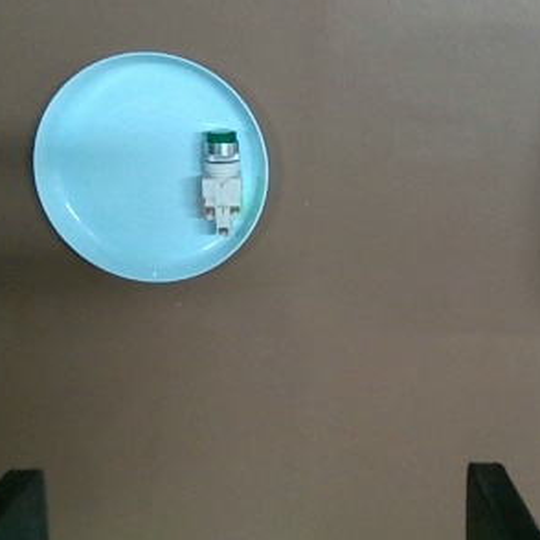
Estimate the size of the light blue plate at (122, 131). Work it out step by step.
Actual size ≈ 18.6 cm
Opposite edges: (33, 168), (267, 168)
Apparent size = 267 - 33 = 234 px
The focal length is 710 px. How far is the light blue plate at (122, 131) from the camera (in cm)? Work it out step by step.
Depth = focal length · actual size / apparent size = 710 · 18.6 / 234 = 56.4 cm
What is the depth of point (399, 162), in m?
0.579
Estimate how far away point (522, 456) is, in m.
0.650
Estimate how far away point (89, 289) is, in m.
0.606
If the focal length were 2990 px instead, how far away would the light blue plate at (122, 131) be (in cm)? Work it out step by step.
Depth = focal length · actual size / apparent size = 2990 · 18.6 / 234 = 237.7 cm
